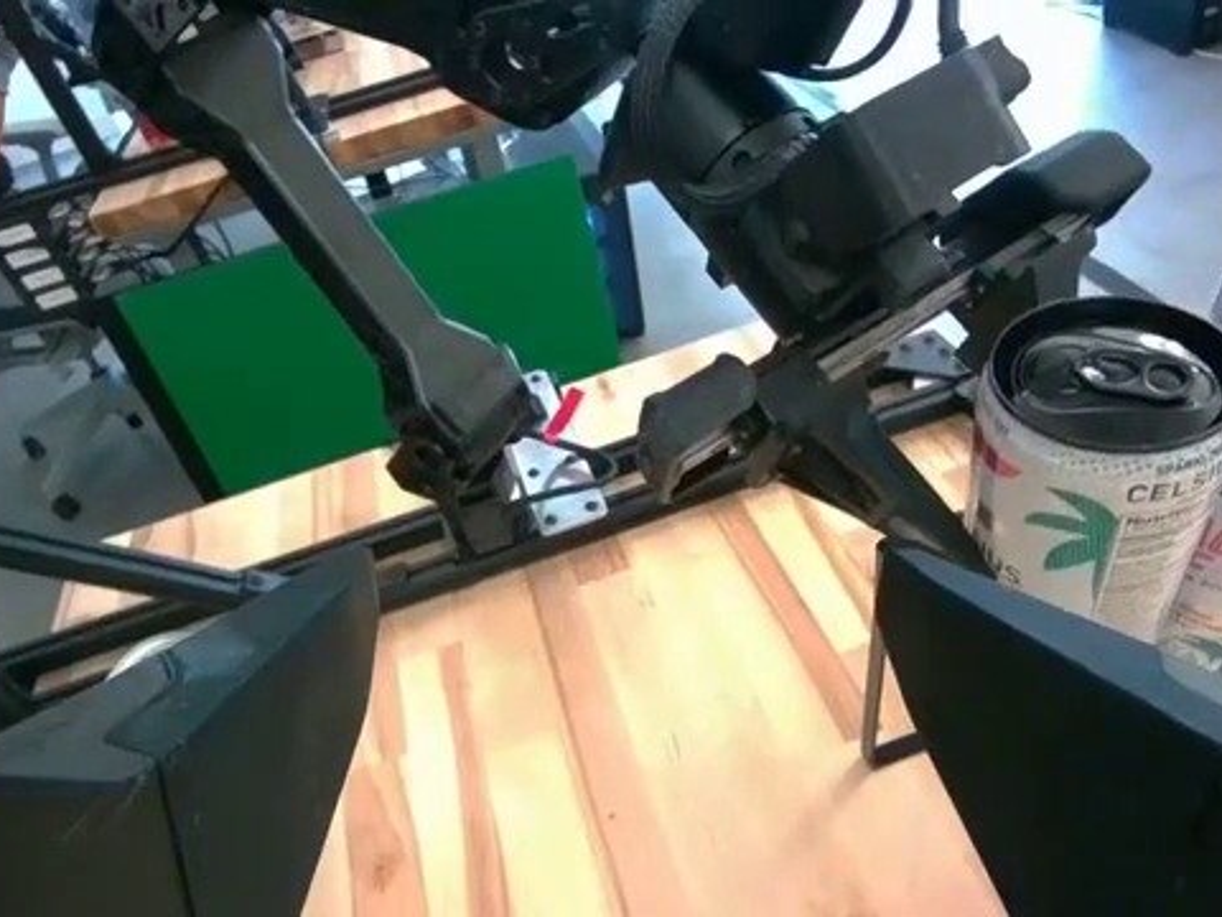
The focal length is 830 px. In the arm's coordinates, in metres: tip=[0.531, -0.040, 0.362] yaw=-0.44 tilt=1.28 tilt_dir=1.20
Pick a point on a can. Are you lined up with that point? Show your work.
Can: at (1116, 378)
Where the gripper would land if lowered straight down: below the image
Offset right in the image ≈ 0.114 m
Offset up in the image ≈ 0.098 m
Image right, in the arm's axes = (cos(yaw), sin(yaw)) = (cos(-0.44), sin(-0.44)) = (0.905, -0.426)
Image up, in the arm's axes = (-sin(yaw), cos(yaw)) = (0.426, 0.905)
Move = offset right · image right + offset up · image up = 0.114 · (0.905, -0.426) + 0.098 · (0.426, 0.905) = (0.145, 0.040) m
Target = tip + move = (0.531, -0.040) + (0.145, 0.040) = (0.676, 0.000) m
Distance to move = √(0.145² + 0.040²) = 0.150 m
Lined up (within 0.02 m)? 0.150 ≥ 0.02, so no
